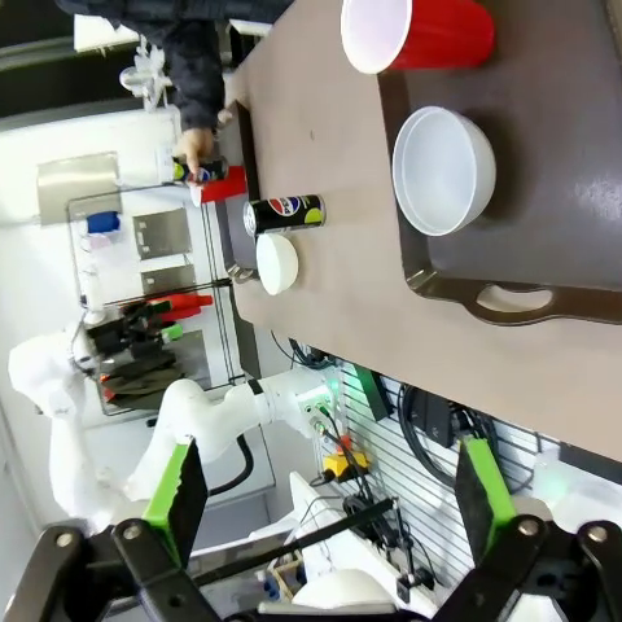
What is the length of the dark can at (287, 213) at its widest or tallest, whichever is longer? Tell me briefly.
close to 0.123 m

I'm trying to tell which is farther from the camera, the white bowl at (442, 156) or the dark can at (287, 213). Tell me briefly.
I'd go with the dark can.

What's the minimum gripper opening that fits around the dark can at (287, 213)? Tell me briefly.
It measures about 0.048 m.

